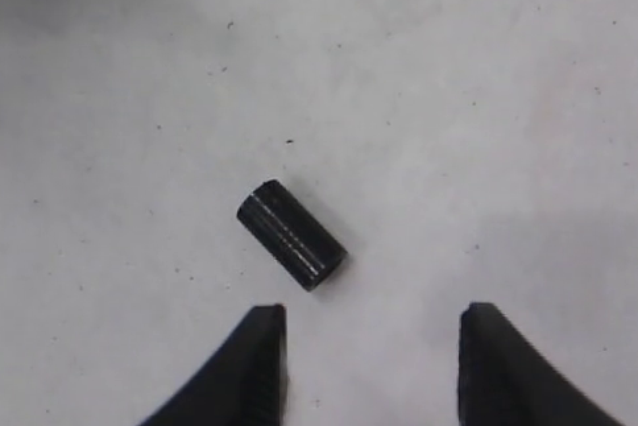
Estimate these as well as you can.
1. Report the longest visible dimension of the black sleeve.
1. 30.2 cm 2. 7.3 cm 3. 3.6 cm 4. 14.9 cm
3
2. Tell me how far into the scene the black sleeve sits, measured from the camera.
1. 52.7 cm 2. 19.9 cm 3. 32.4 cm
2
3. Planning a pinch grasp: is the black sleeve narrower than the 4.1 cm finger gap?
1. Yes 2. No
1
